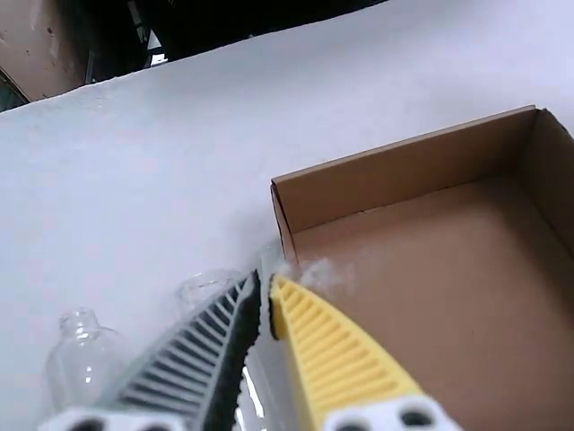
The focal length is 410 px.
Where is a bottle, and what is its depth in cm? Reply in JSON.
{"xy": [88, 358], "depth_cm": 23.7}
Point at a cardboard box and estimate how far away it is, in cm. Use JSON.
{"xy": [443, 228], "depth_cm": 24.8}
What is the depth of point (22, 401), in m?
0.23
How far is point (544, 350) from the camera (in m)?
0.20
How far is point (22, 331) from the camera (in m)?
0.27
